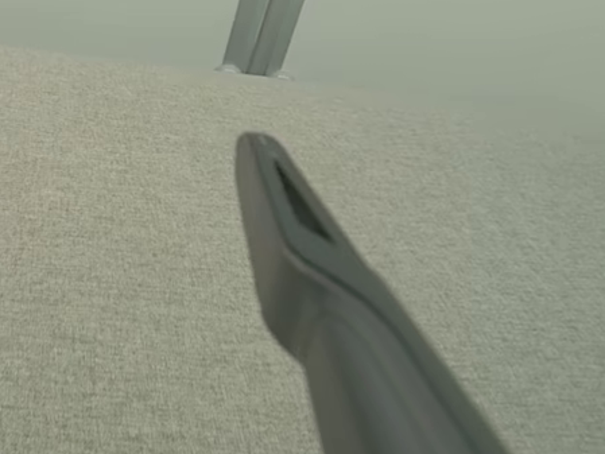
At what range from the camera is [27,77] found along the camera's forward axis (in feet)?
1.24

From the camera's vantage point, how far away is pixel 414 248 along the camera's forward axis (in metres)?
0.35

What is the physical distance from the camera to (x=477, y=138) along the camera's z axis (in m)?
0.49

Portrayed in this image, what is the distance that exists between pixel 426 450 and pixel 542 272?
31.8cm

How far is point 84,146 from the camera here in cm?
33.3

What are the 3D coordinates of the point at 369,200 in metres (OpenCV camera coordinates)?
(0.033, -0.015, 0.375)

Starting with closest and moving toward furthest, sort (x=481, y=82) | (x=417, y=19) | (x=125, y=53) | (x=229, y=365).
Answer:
(x=229, y=365) < (x=125, y=53) < (x=417, y=19) < (x=481, y=82)

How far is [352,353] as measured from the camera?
7.9 cm

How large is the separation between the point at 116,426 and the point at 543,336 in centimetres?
19.5

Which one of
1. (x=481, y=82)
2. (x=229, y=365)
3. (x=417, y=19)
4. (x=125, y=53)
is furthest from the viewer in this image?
(x=481, y=82)

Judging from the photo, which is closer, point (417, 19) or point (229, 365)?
point (229, 365)

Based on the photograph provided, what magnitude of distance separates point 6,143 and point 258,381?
0.17m

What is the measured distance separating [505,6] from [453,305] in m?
0.62

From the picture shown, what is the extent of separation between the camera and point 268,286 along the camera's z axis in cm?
9.2

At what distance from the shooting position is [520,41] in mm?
885

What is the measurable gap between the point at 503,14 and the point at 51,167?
0.69 metres

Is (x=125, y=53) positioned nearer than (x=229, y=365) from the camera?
No

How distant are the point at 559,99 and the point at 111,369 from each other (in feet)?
2.77

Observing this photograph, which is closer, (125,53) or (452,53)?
(125,53)

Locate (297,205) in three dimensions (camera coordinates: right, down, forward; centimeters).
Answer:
(-0.1, -0.3, 9.7)

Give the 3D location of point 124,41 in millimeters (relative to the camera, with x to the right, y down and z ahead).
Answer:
(-199, -217, 740)

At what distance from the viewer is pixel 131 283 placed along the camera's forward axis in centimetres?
27.0

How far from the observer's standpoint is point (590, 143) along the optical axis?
21.67 inches
